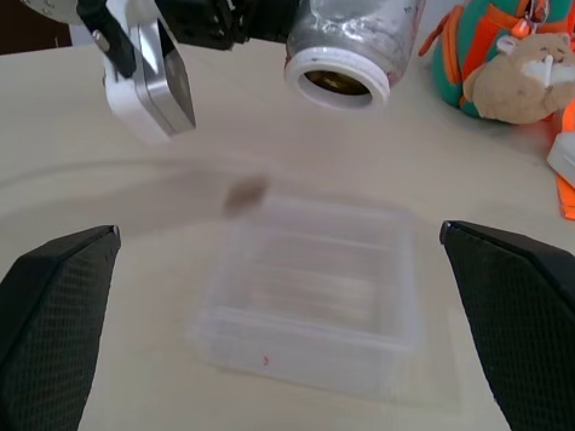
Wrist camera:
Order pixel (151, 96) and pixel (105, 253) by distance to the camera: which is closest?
pixel (105, 253)
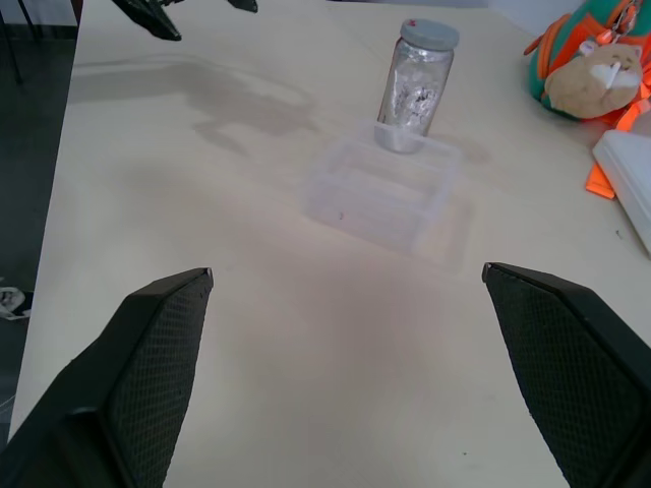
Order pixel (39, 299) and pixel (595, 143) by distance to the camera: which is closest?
pixel (39, 299)
